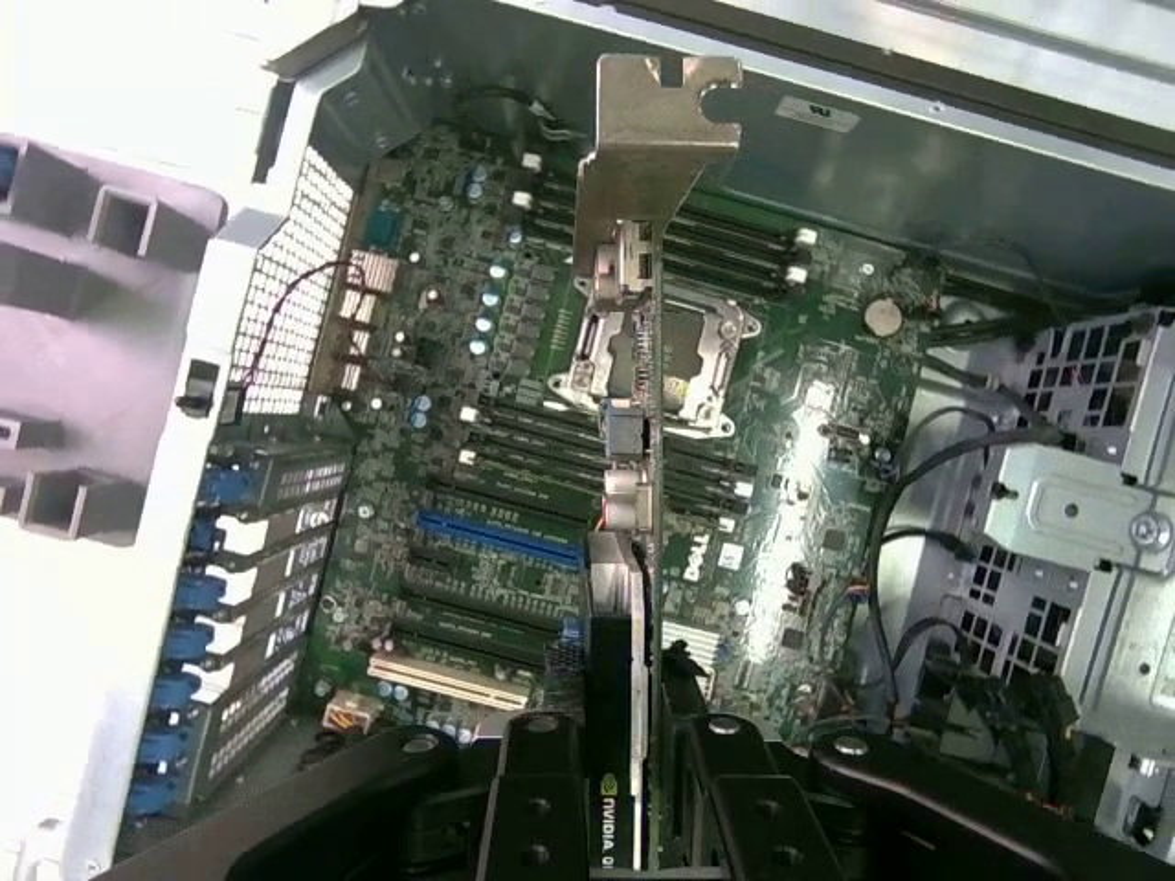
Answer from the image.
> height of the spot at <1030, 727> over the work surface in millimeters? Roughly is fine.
90 mm.
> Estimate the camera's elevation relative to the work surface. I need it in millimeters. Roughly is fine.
404 mm.
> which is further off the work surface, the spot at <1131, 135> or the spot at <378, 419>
The spot at <1131, 135>.
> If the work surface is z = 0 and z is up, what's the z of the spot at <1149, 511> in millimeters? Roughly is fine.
90 mm.
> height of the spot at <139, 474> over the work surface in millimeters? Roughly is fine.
0 mm.
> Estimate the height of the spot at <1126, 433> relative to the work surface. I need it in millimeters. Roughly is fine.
86 mm.
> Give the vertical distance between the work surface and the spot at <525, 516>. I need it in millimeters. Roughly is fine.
15 mm.
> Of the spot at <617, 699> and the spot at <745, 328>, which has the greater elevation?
The spot at <617, 699>.
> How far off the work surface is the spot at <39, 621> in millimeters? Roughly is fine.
0 mm.
